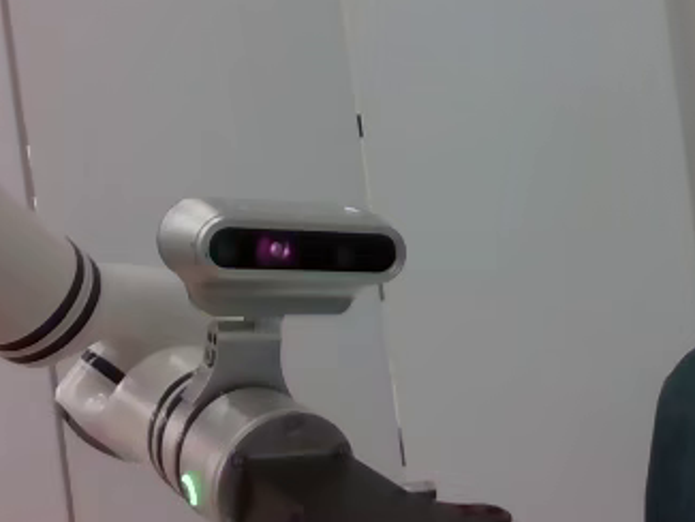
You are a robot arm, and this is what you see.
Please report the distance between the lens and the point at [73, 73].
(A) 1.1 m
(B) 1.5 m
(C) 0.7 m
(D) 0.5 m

(B)

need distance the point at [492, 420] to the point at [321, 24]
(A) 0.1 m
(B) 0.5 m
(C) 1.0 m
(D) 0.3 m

(B)

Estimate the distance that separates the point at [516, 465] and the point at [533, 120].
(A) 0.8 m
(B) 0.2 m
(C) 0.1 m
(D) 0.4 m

(D)

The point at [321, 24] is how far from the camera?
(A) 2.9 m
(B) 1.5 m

(B)

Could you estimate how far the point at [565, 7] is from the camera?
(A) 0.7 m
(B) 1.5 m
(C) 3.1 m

(B)

